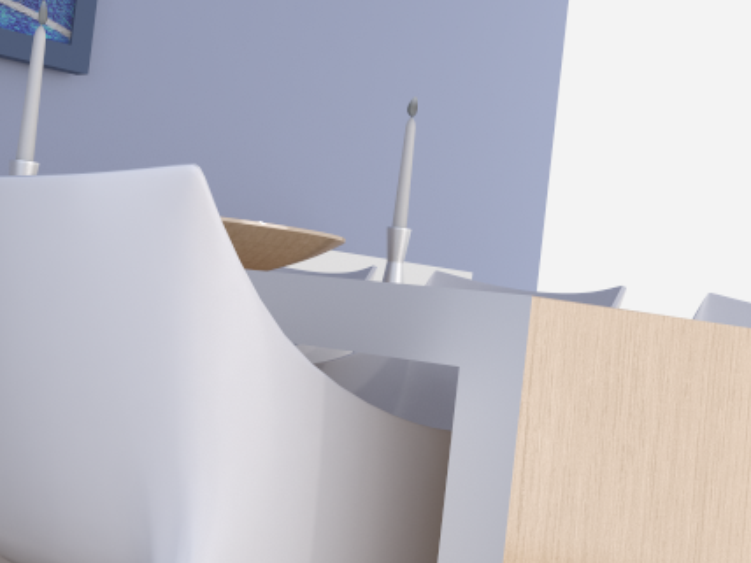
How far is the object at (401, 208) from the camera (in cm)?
261.8
